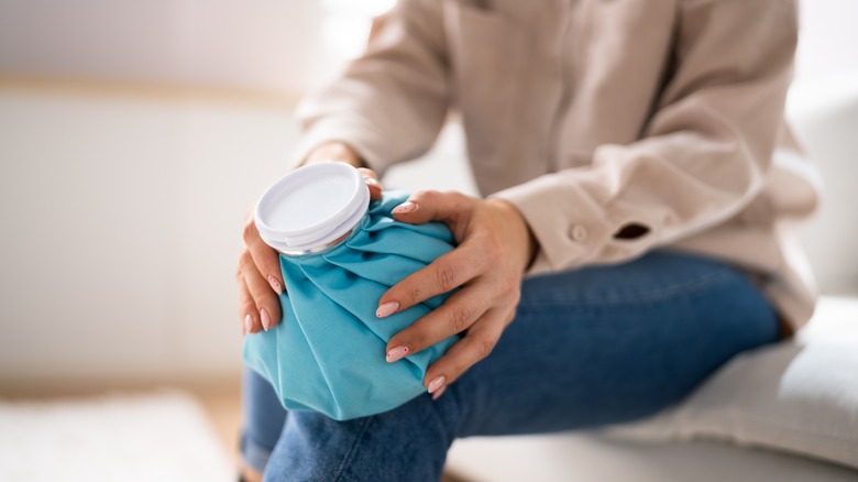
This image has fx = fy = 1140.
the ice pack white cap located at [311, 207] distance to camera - 76.5 cm.
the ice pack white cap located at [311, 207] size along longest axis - 7.8 cm.
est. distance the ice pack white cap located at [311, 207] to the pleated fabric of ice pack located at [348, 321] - 8.1 cm.
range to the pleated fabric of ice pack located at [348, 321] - 75.1 cm.
